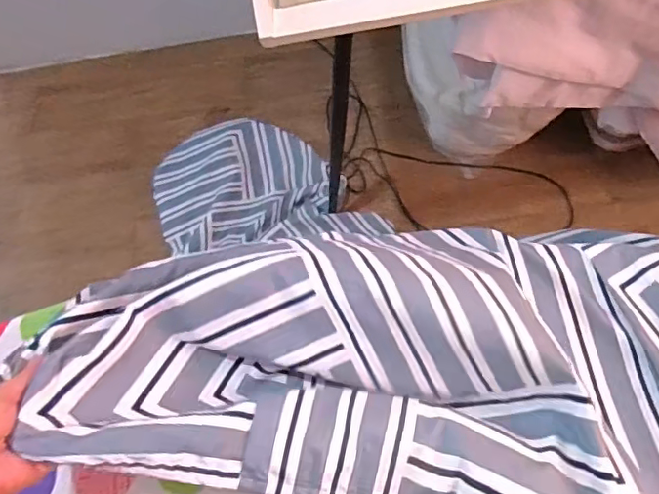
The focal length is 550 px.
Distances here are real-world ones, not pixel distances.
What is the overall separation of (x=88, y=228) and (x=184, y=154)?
1.068ft

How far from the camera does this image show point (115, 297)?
1.916ft

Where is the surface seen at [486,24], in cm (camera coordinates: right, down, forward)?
(24.5, -34.5, 79.8)

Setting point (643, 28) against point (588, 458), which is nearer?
point (588, 458)

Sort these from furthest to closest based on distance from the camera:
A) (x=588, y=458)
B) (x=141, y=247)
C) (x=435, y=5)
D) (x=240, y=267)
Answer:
(x=141, y=247), (x=435, y=5), (x=240, y=267), (x=588, y=458)

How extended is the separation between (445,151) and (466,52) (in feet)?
1.644

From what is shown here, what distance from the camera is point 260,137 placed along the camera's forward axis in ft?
4.561

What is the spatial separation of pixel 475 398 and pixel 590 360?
0.434ft

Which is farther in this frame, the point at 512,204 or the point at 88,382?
the point at 512,204

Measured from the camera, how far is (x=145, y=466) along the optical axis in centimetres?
46.8

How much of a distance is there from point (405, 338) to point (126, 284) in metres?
0.287

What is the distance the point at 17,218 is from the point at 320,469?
1337mm

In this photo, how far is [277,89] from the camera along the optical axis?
1.490 meters

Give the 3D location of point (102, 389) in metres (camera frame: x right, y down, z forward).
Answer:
(-0.188, 0.116, 0.521)

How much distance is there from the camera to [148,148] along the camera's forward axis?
1.489 meters

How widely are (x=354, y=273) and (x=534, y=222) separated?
0.905 m

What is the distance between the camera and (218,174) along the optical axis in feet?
4.537

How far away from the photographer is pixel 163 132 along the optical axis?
1.484m

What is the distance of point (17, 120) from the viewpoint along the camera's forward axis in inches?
60.82

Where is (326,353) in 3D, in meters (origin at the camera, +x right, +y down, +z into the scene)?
(0.001, 0.097, 0.539)

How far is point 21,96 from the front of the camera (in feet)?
5.071

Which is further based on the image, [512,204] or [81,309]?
[512,204]

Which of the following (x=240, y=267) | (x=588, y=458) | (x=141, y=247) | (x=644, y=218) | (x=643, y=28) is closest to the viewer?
(x=588, y=458)
